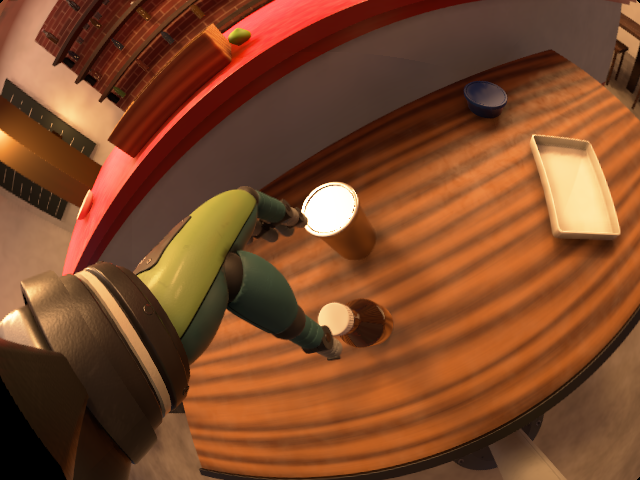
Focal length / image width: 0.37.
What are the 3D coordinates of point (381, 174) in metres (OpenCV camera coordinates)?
(0.129, -0.137, 0.479)

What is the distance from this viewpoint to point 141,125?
1.671ft

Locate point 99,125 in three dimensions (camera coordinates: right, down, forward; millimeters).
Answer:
(-2900, -1506, 1934)

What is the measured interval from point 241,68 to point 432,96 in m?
0.464

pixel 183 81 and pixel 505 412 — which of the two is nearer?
pixel 505 412

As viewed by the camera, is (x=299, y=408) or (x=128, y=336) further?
(x=299, y=408)

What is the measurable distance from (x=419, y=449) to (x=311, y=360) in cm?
25.6

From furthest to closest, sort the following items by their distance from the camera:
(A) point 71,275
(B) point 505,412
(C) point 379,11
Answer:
1. (C) point 379,11
2. (B) point 505,412
3. (A) point 71,275

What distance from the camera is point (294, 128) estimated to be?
0.622 m

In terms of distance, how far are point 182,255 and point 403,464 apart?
443 millimetres

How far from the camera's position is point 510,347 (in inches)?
10.36

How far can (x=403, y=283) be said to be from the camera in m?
0.383

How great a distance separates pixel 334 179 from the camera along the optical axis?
1.731ft

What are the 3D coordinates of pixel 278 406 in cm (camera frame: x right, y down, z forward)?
(-8.2, 32.7, 38.8)

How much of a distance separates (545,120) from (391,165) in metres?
0.425

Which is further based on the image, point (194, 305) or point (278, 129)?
point (278, 129)

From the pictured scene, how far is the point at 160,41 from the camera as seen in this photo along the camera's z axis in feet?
4.793

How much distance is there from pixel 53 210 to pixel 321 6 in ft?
16.510

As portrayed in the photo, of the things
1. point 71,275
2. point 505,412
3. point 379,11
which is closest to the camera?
point 71,275

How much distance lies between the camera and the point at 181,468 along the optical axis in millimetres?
1252

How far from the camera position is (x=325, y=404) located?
356mm

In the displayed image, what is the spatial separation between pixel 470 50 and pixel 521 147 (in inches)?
17.22

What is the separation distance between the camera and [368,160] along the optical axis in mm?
507
